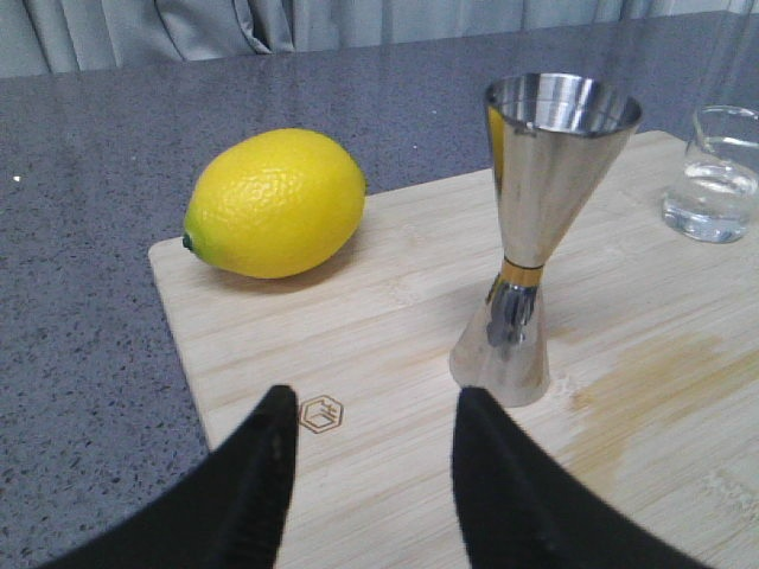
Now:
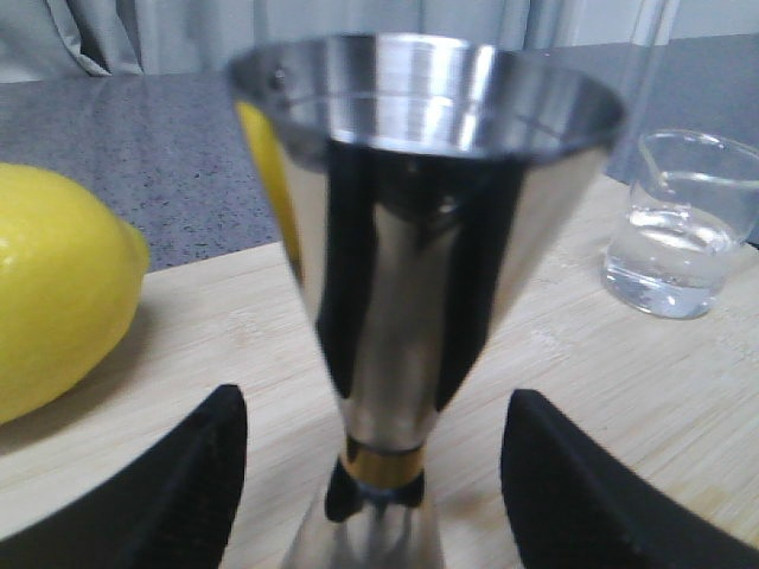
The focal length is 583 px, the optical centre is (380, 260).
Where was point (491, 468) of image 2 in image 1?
[573, 316]
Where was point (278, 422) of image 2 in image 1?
[441, 286]
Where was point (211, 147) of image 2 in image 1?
[359, 113]
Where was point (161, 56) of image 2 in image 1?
[310, 36]
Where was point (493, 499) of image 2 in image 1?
[573, 331]
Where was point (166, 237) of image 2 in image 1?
hidden
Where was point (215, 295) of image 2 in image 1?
[390, 215]
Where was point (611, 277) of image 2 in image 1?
[669, 215]
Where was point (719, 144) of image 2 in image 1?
[754, 116]
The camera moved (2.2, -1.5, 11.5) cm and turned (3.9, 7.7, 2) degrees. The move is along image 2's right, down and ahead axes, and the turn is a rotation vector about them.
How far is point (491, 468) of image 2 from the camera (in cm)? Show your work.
In image 1: (573, 316)
Lens distortion: small
Corrected for the turn = (573, 316) rotated by (-3.9, -7.7, -2) degrees = (493, 348)
Disparity in y = 348 − 468 = -120 px
Pixels from centre = 348 − 260 = 88 px
Depth = (focal length × move down − pixels from centre × move ahead) ÷ disparity = (583 × (-1.5) − 88 × 11.5) ÷ (-120) = (-874.5 − 1012) ÷ (-120) = -1886.5 ÷ (-120) = 15.7 cm
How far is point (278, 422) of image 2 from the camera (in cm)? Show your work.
In image 1: (441, 286)
Lens distortion: small
Corrected for the turn = (441, 286) rotated by (-3.9, -7.7, -2) degrees = (364, 325)
Disparity in y = 325 − 422 = -97 px
Pixels from centre = 325 − 260 = 65 px
Depth = (focal length × move down − pixels from centre × move ahead) ÷ disparity = (583 × (-1.5) − 65 × 11.5) ÷ (-97) = (-874.5 − 747.5) ÷ (-97) = -1622 ÷ (-97) = 16.7 cm
